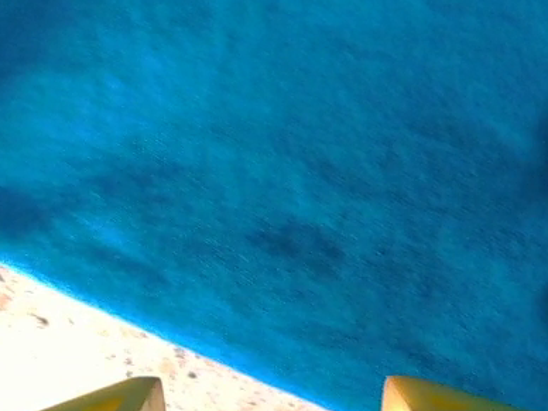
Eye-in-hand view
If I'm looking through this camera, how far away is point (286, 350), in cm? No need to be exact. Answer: I'd say 12 centimeters.
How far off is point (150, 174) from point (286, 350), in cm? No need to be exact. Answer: About 5 centimeters apart.
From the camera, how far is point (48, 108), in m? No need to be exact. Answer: Depth: 0.13 meters.
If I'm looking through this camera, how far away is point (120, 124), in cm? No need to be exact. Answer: 12 centimeters, roughly.
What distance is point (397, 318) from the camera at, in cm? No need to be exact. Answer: Looks like 11 centimeters.
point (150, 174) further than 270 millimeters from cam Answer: no
